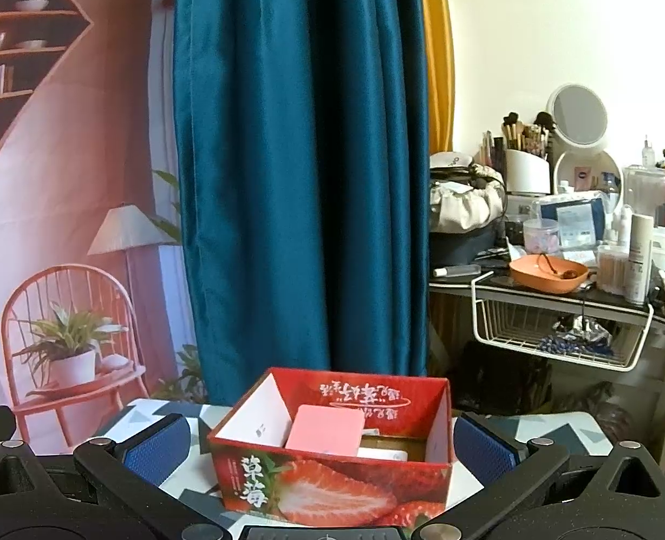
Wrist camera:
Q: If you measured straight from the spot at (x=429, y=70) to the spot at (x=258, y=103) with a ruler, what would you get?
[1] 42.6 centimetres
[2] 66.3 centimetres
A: [2]
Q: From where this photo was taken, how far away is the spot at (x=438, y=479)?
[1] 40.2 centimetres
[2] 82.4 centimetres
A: [1]
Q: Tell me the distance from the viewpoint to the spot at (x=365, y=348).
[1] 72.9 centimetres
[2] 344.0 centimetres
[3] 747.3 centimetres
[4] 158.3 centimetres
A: [1]
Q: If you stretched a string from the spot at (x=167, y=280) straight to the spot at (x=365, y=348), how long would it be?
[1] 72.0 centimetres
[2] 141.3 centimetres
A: [1]
